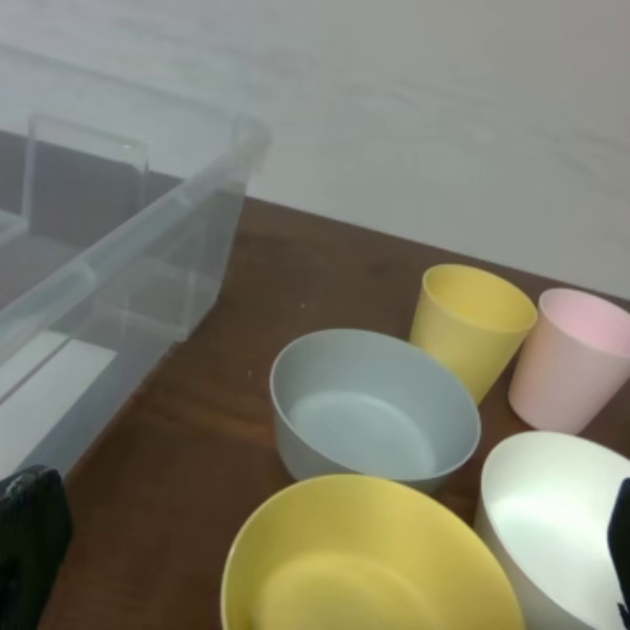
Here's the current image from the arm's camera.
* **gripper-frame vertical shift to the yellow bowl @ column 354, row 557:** 148mm down
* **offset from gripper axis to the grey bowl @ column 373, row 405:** 26mm right, 138mm down
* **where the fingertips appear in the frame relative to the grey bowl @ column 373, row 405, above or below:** below
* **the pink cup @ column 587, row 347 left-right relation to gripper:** right
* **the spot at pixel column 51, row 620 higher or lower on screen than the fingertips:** lower
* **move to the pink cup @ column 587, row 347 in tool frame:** 153mm right, 90mm down, 233mm forward
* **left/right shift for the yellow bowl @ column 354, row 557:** 10mm right
